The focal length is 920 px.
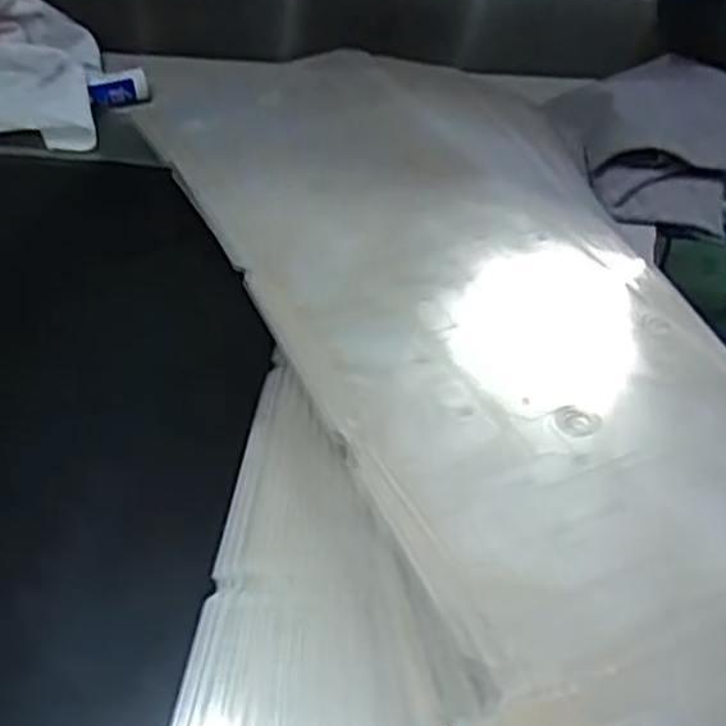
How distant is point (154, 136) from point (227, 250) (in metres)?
0.10

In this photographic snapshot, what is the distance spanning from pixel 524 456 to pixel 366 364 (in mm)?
66

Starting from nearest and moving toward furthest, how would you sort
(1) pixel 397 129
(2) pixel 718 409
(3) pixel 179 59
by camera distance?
(2) pixel 718 409 → (1) pixel 397 129 → (3) pixel 179 59

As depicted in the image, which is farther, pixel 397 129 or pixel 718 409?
pixel 397 129

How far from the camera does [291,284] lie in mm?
343

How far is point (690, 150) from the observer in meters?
0.45

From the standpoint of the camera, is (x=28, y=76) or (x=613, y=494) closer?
(x=613, y=494)

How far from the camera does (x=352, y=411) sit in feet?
0.97

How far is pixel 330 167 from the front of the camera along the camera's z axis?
0.41m

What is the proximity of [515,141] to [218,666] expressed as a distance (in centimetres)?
28.7

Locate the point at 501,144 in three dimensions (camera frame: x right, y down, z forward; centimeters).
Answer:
(6.3, -9.9, 43.3)

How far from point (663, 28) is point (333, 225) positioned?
0.21 meters

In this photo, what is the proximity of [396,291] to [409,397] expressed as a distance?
5.9 cm

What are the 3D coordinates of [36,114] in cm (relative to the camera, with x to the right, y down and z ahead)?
(-17.0, -12.9, 48.4)

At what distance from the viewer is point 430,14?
0.50 m

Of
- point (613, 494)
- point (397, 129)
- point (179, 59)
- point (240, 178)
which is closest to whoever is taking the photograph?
point (613, 494)

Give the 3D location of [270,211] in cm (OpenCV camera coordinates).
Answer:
(-3.8, -6.1, 38.1)

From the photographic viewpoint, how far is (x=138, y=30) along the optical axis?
0.56 m

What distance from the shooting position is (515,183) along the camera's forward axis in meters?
0.41

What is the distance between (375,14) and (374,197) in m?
0.17

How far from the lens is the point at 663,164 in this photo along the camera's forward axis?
17.24 inches

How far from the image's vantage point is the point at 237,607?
0.863ft

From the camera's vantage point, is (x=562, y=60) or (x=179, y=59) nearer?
(x=562, y=60)
